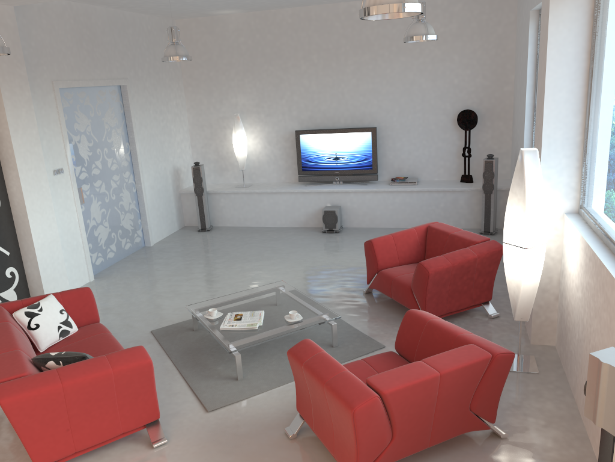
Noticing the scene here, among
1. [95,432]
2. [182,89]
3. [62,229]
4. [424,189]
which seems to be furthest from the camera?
[182,89]

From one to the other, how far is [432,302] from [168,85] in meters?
6.11

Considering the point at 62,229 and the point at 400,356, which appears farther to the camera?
the point at 62,229

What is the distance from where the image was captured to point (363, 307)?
18.7ft

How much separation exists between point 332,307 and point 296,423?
83.8 inches

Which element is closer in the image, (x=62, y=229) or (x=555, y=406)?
(x=555, y=406)

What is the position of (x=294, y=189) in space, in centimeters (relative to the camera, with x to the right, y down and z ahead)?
(-21, -69, 881)

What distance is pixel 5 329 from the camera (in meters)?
3.97

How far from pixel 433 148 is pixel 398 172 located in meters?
0.68

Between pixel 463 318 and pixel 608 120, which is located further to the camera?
pixel 463 318

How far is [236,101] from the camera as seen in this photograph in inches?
365

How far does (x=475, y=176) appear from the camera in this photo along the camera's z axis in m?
8.60

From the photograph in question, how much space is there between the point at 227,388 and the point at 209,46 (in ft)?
21.6

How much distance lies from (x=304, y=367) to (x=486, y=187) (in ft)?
17.3

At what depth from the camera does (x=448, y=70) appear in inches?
325

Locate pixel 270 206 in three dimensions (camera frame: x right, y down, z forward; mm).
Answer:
(-625, -422, 9008)

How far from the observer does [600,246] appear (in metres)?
3.50

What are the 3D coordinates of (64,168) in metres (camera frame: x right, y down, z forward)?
(-2.99, -0.77, 6.57)

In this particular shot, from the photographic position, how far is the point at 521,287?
413 centimetres

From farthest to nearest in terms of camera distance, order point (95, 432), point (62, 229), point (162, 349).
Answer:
1. point (62, 229)
2. point (162, 349)
3. point (95, 432)

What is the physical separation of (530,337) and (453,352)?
1907mm

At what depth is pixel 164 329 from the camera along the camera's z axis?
5472 millimetres

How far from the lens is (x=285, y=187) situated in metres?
9.01
